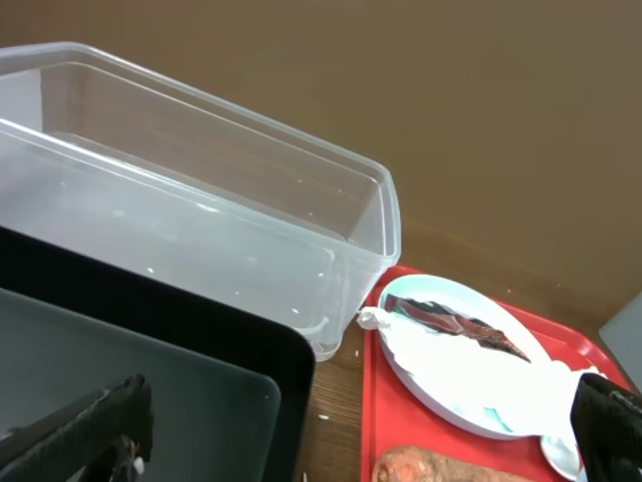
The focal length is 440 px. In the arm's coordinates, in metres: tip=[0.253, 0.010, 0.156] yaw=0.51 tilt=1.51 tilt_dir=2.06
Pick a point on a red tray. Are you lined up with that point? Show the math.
Red tray: pixel (399, 423)
Going straight down, the gripper lands: below the picture
Offset right in the picture ≈ 0.098 m
Offset up in the picture ≈ 0.139 m
Picture right, in the arm's axes = (cos(yaw), sin(yaw)) = (cos(0.51), sin(0.51)) = (0.873, 0.488)
Picture up, in the arm's axes = (-sin(yaw), cos(yaw)) = (-0.488, 0.873)
Move = offset right × picture right + offset up × picture up = 0.098 × (0.873, 0.488) + 0.139 × (-0.488, 0.873) = (0.018, 0.169) m
Goal = tip + move = (0.253, 0.010) + (0.018, 0.169) = (0.271, 0.179) m
Distance to move = √(0.018² + 0.169²) = 0.170 m
Lined up (within 0.02 m)? 0.170 ≥ 0.02, so no
